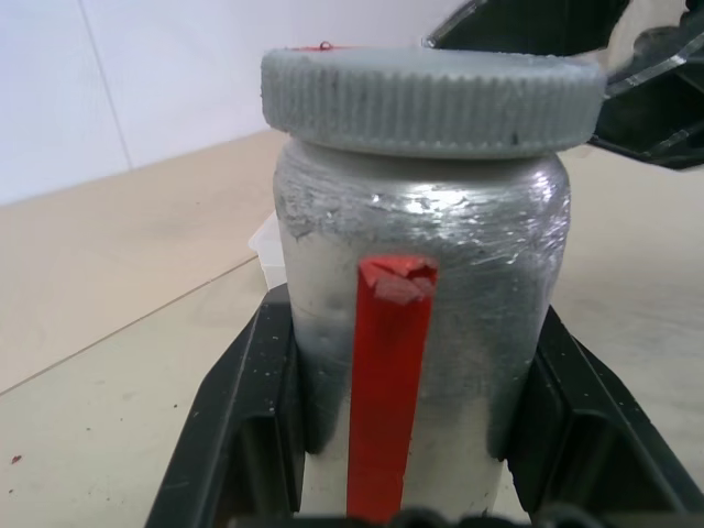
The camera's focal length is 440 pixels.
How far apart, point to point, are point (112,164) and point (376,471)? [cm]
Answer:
70.4
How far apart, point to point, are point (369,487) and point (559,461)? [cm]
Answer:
2.9
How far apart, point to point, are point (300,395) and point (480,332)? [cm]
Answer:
3.2
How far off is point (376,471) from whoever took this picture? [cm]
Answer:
6.7
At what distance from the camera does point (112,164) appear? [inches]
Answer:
25.2
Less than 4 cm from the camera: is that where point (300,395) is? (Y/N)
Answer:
N
